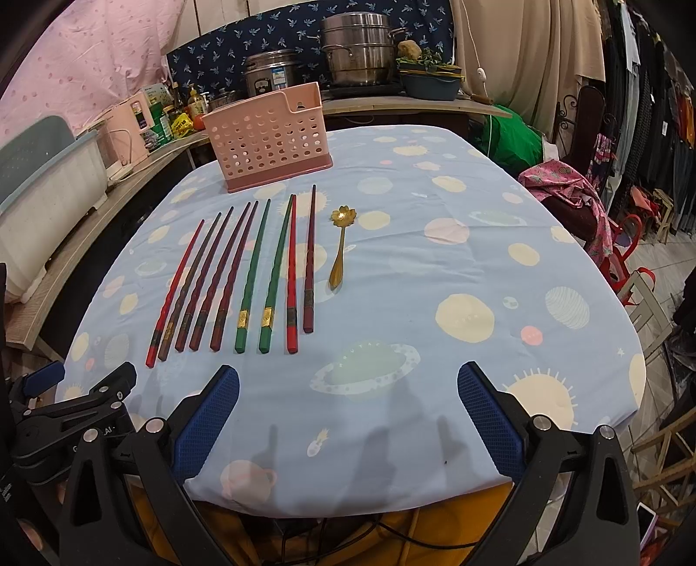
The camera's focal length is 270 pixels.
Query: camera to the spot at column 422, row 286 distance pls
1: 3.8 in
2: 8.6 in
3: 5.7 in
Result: 2
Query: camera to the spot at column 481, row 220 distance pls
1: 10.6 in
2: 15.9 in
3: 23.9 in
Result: 1
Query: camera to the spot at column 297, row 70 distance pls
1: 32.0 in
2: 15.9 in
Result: 1
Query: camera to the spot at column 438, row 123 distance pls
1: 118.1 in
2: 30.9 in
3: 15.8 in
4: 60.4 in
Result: 2
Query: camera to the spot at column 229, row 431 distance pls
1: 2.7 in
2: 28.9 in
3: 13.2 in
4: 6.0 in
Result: 4
